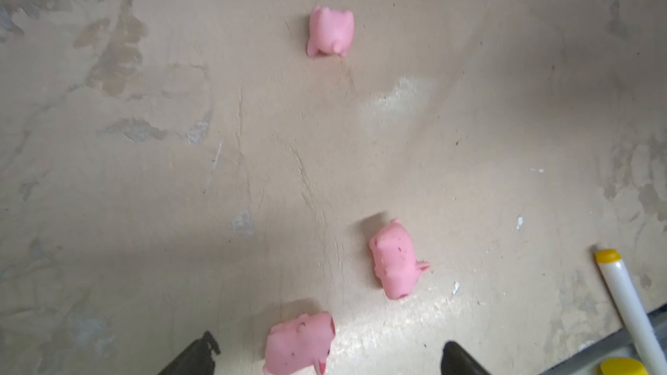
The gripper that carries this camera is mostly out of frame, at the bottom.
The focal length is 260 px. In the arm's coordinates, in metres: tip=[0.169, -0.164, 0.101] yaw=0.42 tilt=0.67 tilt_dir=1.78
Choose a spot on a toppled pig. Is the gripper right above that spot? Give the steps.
Toppled pig: pixel (297, 345)
Where the gripper would land: (305, 320)
Gap right in the picture ≈ -0.006 m
Gap up in the picture ≈ -0.013 m
Picture right, in the arm's axes = (cos(yaw), sin(yaw)) = (cos(0.42), sin(0.42)) = (0.913, 0.408)
Picture up, in the arm's axes = (-sin(yaw), cos(yaw)) = (-0.408, 0.913)
Move = gap right * picture right + gap up * picture up = -0.006 * (0.913, 0.408) + (-0.013) * (-0.408, 0.913) = (0.000, -0.014) m
Goal = tip + move = (0.169, -0.164) + (0.000, -0.014) = (0.169, -0.178) m
Length of the move = sqrt(0.000^2 + (-0.014)^2) = 0.014 m
Lined up (within 0.02 m)? 0.014 < 0.02, so yes
